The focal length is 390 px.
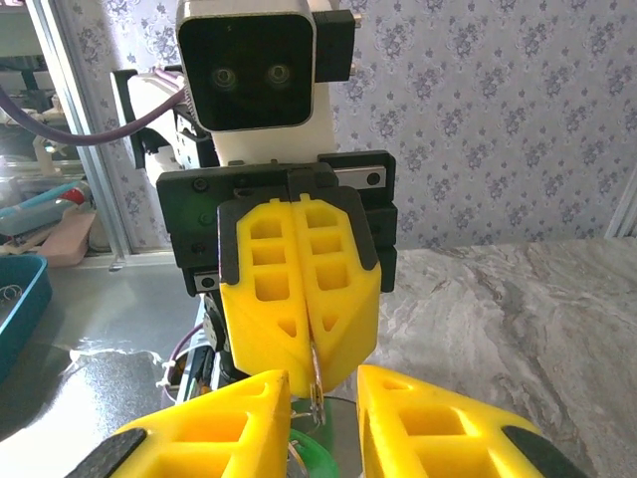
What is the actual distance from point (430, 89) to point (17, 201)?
0.960 meters

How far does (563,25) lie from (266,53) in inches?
27.60

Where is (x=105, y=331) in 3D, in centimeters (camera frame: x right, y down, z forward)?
(-31.2, 13.3, 55.9)

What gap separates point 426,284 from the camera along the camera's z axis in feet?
2.138

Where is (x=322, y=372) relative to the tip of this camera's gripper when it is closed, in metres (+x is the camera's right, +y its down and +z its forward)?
(0.000, 0.001, 0.012)

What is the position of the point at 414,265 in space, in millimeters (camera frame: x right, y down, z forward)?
(170, 46, 697)

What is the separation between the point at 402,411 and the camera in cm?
7.1

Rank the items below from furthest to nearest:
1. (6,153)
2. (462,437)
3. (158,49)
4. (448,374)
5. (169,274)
(6,153)
(169,274)
(158,49)
(448,374)
(462,437)

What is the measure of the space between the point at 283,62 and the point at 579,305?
2.142ft

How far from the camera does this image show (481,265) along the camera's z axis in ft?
2.282

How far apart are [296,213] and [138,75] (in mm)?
400

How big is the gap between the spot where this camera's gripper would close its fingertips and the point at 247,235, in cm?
5.8

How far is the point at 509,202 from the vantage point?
0.777 metres

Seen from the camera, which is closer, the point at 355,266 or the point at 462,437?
the point at 462,437

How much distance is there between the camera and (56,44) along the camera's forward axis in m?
0.545

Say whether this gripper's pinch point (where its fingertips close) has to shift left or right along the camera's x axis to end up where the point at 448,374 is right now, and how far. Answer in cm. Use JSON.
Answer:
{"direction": "right", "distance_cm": 16.3}

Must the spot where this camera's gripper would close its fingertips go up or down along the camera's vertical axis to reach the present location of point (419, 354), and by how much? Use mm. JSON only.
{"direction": "down", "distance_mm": 119}

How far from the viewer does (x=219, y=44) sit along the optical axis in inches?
4.62

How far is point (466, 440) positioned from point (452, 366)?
0.487 metres

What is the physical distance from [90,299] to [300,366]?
634 millimetres

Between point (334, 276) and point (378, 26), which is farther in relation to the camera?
point (378, 26)

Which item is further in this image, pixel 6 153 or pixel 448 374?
pixel 6 153

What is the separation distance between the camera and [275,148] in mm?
173

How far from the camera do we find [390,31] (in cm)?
59.8

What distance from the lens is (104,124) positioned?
2.081ft

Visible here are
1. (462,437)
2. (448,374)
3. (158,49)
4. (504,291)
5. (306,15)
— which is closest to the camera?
(462,437)

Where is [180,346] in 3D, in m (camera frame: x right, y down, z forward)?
(-0.186, 0.143, 0.518)
